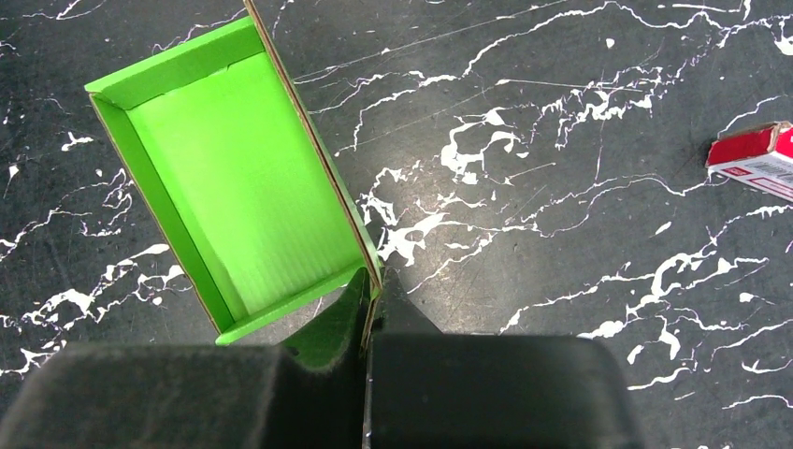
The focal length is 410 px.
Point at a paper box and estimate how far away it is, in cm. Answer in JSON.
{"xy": [202, 112], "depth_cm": 20.5}
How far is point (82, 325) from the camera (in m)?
0.21
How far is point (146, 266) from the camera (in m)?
0.21
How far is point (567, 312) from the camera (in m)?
0.21
